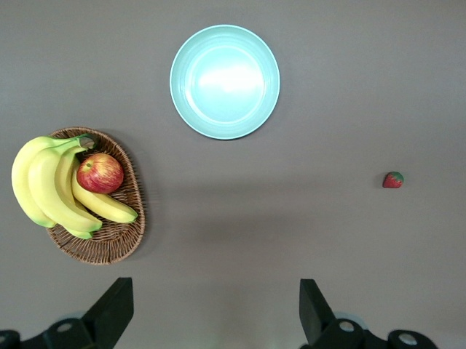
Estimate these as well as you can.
Query: Which sideways direction, left or right, would bring the gripper nearer to the apple as the camera sees it?
Result: left
Query: If I rotate the picture 270 degrees clockwise, is the gripper below or above the apple?
Result: above
